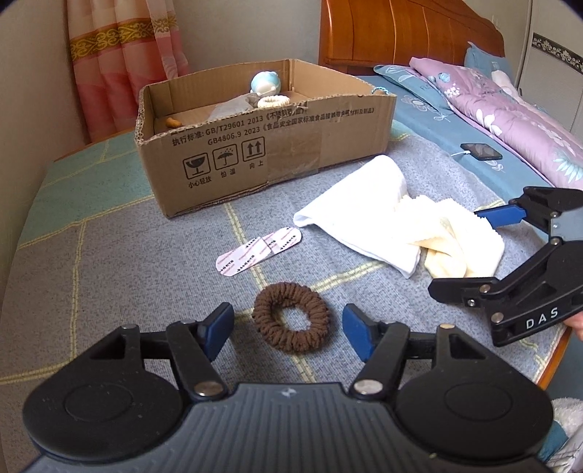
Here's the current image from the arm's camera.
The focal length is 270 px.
> The location of the cardboard box @ x=203, y=163: how do I move the wooden headboard @ x=363, y=35 there, using the camera's left/right, up/down and forward/back? In inches, please. Positive means right and up and forward.
(-15.6, -33.8, -27.3)
> From this view, does the brown scrunchie appear wider than 0.9 inches?
yes
> On the screen, which way vertically is the blue plush toy from the brown scrunchie? Up or down?
up
> The blue plush toy is fixed. To meet it, should the brown scrunchie go farther from the camera or closer to the camera? Reply with one of those two words.
farther
> In the wrist camera image, does the wooden headboard @ x=363, y=35 need to be moved right or left to be at the blue plush toy?
left
